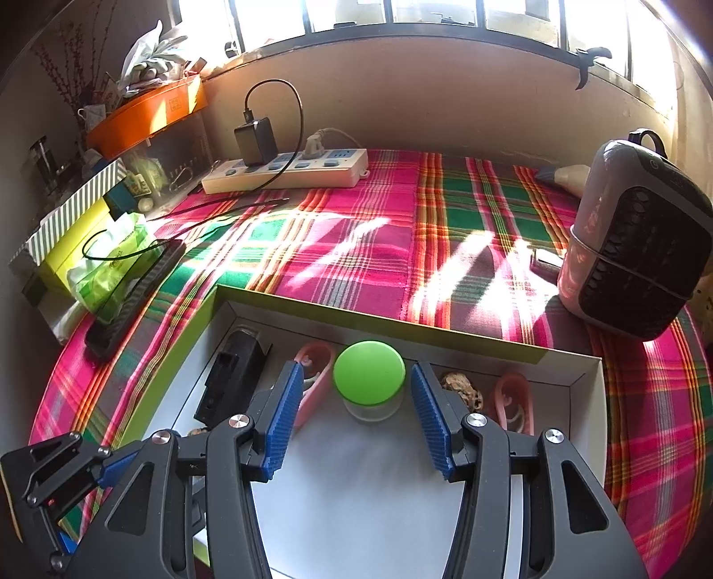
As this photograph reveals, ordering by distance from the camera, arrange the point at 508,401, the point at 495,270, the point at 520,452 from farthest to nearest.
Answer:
the point at 495,270, the point at 508,401, the point at 520,452

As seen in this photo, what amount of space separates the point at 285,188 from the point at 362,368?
0.924 ft

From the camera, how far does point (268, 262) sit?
228mm

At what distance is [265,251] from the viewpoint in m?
0.24

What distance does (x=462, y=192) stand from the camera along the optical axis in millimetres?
278

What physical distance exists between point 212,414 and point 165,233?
30.5 centimetres

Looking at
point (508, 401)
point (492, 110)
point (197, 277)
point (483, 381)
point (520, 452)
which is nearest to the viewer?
point (520, 452)

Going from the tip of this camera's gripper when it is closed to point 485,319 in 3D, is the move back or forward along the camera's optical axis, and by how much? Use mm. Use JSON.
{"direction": "forward", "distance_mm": 38}

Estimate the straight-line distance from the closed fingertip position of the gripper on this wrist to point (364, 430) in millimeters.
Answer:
33

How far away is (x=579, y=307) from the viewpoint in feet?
0.46

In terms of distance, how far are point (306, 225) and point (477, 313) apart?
0.17 meters

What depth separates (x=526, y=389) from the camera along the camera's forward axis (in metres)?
0.12

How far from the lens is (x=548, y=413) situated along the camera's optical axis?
117 millimetres

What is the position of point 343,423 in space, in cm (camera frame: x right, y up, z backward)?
(-0.6, -6.6, -13.5)

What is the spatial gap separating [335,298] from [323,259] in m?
0.05

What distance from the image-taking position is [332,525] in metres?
0.10

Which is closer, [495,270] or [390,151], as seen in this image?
[495,270]

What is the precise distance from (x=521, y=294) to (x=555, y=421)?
0.318 ft

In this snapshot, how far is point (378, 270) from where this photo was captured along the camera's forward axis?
0.21 meters

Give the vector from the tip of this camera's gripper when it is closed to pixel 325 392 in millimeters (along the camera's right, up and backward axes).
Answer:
(-17, -14, -12)

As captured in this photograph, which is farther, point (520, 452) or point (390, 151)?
point (390, 151)

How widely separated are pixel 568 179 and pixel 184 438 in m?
0.43

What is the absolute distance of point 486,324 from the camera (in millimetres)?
165

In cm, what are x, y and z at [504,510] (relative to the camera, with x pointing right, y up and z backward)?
(3.4, -4.7, -4.1)

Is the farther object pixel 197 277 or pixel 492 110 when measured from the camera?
pixel 492 110

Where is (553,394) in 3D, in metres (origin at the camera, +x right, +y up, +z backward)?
(0.117, -0.056, -0.123)

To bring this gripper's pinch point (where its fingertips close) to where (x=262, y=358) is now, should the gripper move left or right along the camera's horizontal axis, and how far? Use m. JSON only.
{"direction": "left", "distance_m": 0.057}
